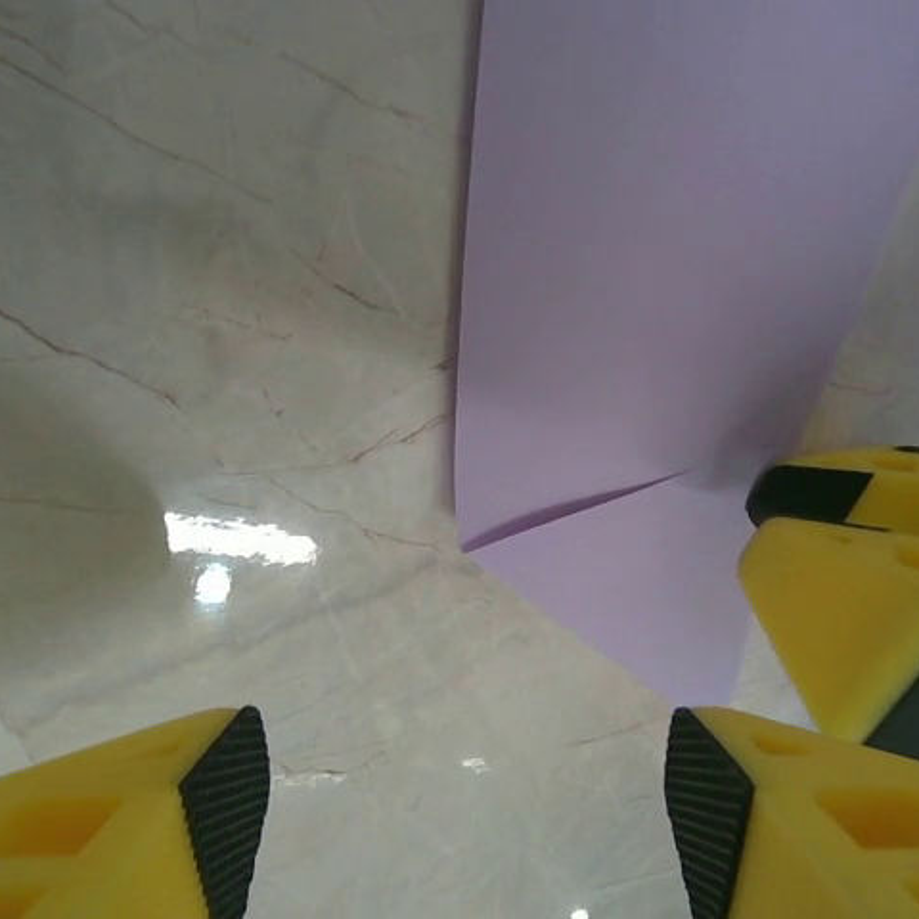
Right now, the paper located at (x=692, y=163) is 9.6 cm from the gripper tips.
